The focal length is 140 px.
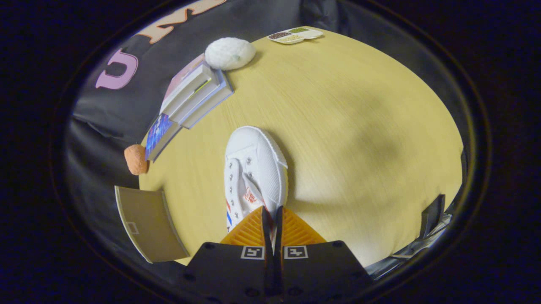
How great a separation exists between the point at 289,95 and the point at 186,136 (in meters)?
0.285

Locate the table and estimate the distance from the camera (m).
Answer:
[359, 126], 0.165 m

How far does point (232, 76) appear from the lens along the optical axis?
1.006 feet

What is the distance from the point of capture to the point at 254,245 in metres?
0.077

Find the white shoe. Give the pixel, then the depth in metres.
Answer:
(255, 168), 0.159 metres

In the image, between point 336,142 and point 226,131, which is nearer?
point 336,142

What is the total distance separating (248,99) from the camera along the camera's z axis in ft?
0.847

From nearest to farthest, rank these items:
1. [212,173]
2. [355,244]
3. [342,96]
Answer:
[355,244]
[342,96]
[212,173]

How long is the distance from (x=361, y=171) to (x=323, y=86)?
16.9 centimetres

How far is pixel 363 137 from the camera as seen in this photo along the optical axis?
0.161 metres

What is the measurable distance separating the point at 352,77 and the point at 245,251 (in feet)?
0.998

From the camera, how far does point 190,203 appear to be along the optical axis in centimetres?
26.8

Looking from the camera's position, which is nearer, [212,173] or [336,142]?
[336,142]

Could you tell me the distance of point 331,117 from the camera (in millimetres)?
183

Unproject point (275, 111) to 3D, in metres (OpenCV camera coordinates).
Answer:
(0.003, -0.090, 0.225)

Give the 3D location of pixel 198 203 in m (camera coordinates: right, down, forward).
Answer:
(-0.164, 0.117, 0.257)

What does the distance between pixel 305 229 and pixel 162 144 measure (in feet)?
1.608

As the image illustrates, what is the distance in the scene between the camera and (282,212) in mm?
125

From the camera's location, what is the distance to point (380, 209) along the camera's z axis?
135 mm
